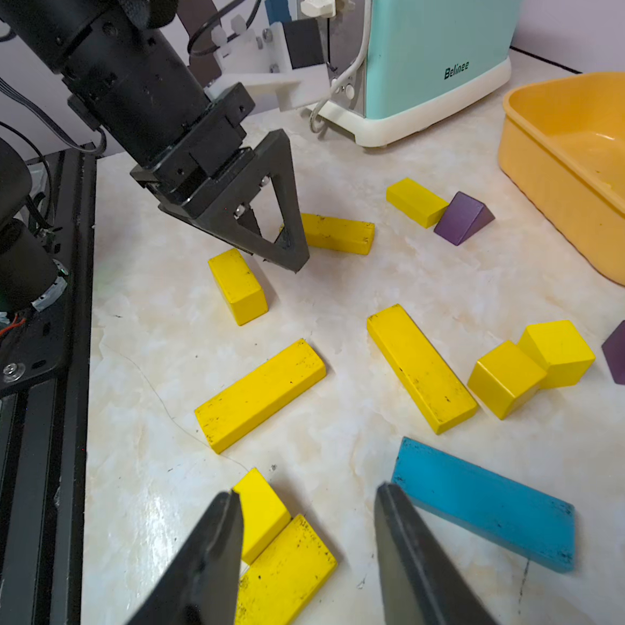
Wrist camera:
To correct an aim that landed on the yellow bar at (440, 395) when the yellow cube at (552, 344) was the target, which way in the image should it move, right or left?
Right.
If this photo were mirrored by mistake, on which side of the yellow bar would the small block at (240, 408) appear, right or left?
Right.
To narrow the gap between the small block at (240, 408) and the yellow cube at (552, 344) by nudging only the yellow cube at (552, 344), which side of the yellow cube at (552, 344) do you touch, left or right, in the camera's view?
Right.
